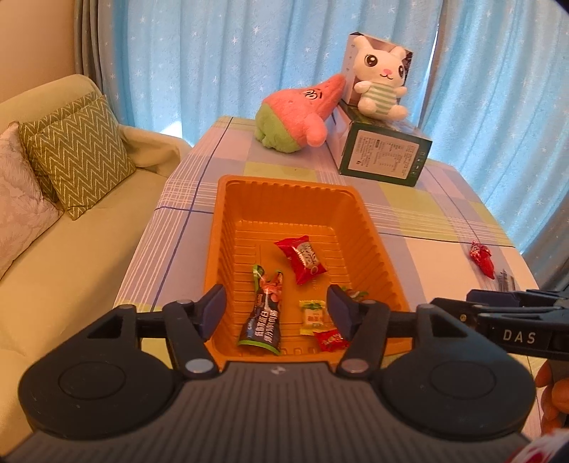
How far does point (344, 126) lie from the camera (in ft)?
1.75

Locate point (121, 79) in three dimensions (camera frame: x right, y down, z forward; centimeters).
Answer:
(-75.2, -70.0, 97.8)

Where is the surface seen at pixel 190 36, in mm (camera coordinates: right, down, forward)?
(-339, -724, 795)

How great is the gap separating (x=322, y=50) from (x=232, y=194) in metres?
0.66

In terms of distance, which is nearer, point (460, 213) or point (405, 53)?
point (405, 53)

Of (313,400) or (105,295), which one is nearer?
(313,400)

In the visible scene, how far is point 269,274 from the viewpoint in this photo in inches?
13.65

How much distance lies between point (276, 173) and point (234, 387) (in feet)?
1.63

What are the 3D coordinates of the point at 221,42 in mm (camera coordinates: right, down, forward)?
(-202, -653, 775)

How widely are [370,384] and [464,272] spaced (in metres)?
0.47

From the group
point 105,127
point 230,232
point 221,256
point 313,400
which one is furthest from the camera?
point 105,127

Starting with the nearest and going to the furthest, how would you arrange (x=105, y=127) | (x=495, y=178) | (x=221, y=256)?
1. (x=221, y=256)
2. (x=495, y=178)
3. (x=105, y=127)

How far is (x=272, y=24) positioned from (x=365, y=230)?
2.442 feet

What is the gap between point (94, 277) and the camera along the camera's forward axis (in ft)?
2.13

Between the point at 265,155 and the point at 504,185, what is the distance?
95.6 cm

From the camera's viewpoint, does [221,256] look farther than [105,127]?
No

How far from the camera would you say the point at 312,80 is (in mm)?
812

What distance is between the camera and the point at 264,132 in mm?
590

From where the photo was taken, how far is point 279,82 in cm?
83.4

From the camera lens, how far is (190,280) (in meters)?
0.32

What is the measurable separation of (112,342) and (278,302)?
240 millimetres

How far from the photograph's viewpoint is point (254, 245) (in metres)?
0.38

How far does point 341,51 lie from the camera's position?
71.2 cm
